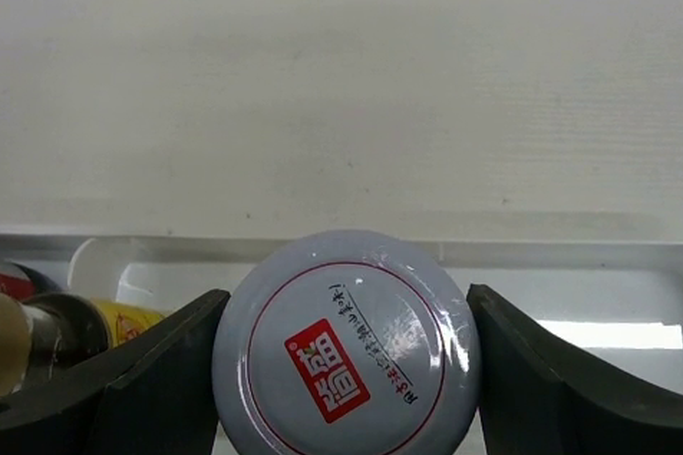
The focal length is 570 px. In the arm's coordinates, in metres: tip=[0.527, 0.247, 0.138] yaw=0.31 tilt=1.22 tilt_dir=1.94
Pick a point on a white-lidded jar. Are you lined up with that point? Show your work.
White-lidded jar: at (347, 359)
Going straight down, the gripper lands at: (349, 300)
Offset right in the image: about 0.007 m
Offset up in the image: about -0.019 m
Image right, in the arm's axes = (cos(yaw), sin(yaw)) = (cos(0.31), sin(0.31)) = (0.952, 0.305)
Image up, in the arm's axes = (-sin(yaw), cos(yaw)) = (-0.305, 0.952)
Move = offset right * image right + offset up * image up = 0.007 * (0.952, 0.305) + (-0.019) * (-0.305, 0.952) = (0.012, -0.016) m
Target = tip + move = (0.527, 0.247) + (0.012, -0.016) = (0.539, 0.231) m
Distance to move = sqrt(0.012^2 + (-0.016)^2) = 0.02000 m
Lined up (within 0.02 m)? 0.02000 >= 0.02, so no
